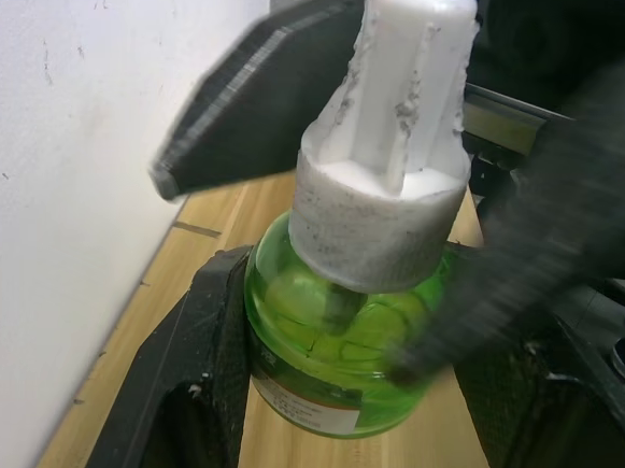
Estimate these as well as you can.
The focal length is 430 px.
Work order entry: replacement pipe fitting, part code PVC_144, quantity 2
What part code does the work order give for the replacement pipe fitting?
The part code is PVC_144.
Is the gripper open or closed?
Partly closed, around a bottle
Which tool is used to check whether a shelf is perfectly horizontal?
A spirit level
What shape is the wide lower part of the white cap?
It is round, like a short cylinder.
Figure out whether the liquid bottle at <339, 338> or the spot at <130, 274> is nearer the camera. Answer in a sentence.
The liquid bottle at <339, 338> is the nearer one.
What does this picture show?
A green see-through bottle with a white cap is held between dark gripper fingers above a wooden surface beside a white wall.
